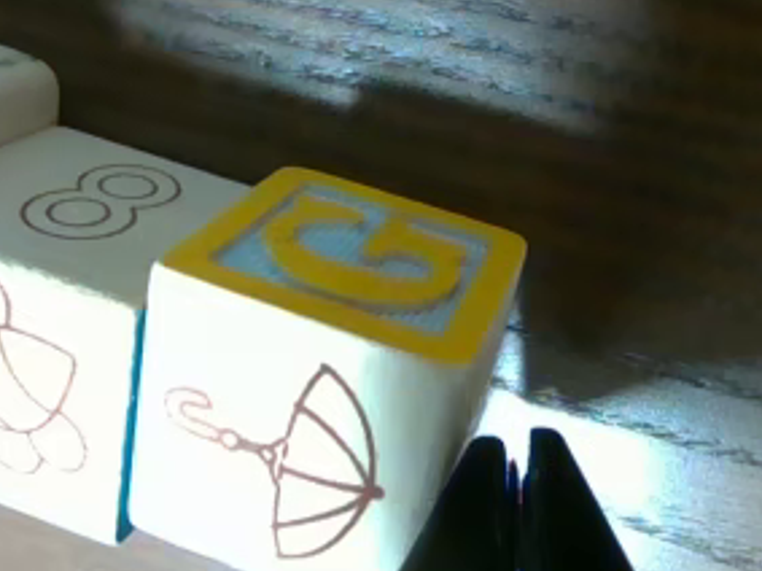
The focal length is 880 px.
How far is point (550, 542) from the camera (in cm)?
6.9
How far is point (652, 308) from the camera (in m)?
0.100
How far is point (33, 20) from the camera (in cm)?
10.4
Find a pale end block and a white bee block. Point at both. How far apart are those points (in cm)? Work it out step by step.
Pale end block: pixel (332, 300), depth ~ 7.8 cm
White bee block: pixel (9, 249), depth ~ 8.1 cm
Gap across the image ~ 3.1 cm
Depth gap = 8.1 - 7.8 = 0.3 cm
Distance = sqrt(gap across the image**2 + depth gap**2) = sqrt(3.1**2 + 0.3**2) = 3.1 cm
